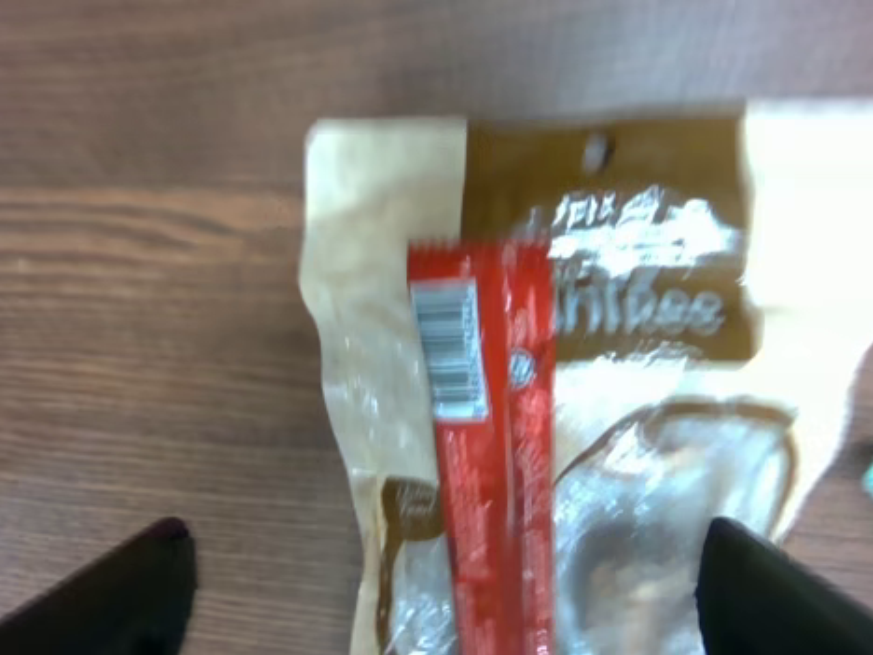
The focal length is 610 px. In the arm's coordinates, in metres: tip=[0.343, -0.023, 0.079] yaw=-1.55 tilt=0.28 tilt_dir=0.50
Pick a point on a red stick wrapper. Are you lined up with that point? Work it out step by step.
Red stick wrapper: pixel (502, 487)
Going straight down, the gripper lands at: (463, 435)
Offset right in the picture ≈ 0.010 m
Offset up in the picture ≈ -0.012 m
Picture right, in the arm's axes = (cos(yaw), sin(yaw)) = (cos(-1.55), sin(-1.55)) = (0.021, -1.000)
Picture up, in the arm's axes = (-sin(yaw), cos(yaw)) = (1.000, 0.021)
Move = offset right * picture right + offset up * picture up = 0.010 * (0.021, -1.000) + (-0.012) * (1.000, 0.021) = (-0.012, -0.010) m
Goal = tip + move = (0.343, -0.023) + (-0.012, -0.010) = (0.331, -0.033) m
Distance to move = sqrt((-0.012)^2 + (-0.010)^2) = 0.016 m
Lined up (within 0.02 m)? 0.016 < 0.02, so yes
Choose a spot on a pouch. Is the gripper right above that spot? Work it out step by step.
Pouch: pixel (810, 224)
Going straight down, the gripper lands at: (463, 435)
Offset right in the picture ≈ 0.081 m
Offset up in the picture ≈ 0.050 m
Picture right, in the arm's axes = (cos(yaw), sin(yaw)) = (cos(-1.55), sin(-1.55)) = (0.021, -1.000)
Picture up, in the arm's axes = (-sin(yaw), cos(yaw)) = (1.000, 0.021)
Move = offset right * picture right + offset up * picture up = 0.081 * (0.021, -1.000) + 0.050 * (1.000, 0.021) = (0.052, -0.080) m
Goal = tip + move = (0.343, -0.023) + (0.052, -0.080) = (0.395, -0.103) m
Distance to move = sqrt(0.052^2 + (-0.080)^2) = 0.095 m
Lined up (within 0.02 m)? 0.095 >= 0.02, so no
